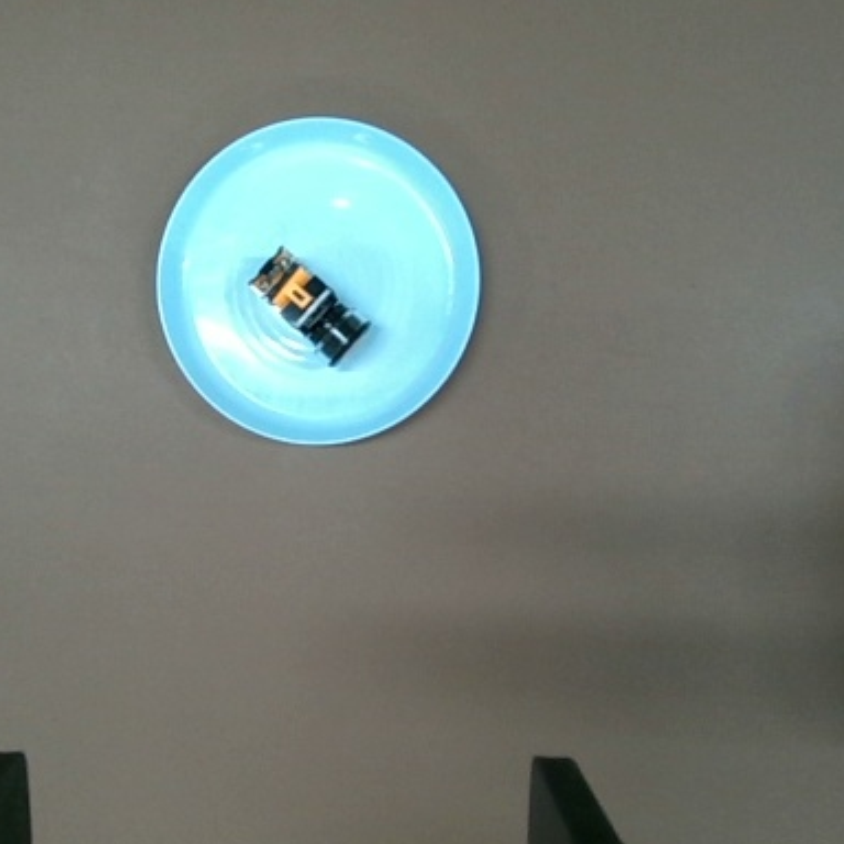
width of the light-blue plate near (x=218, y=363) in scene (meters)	0.19
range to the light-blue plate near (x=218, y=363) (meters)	0.51
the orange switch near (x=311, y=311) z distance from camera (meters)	0.47
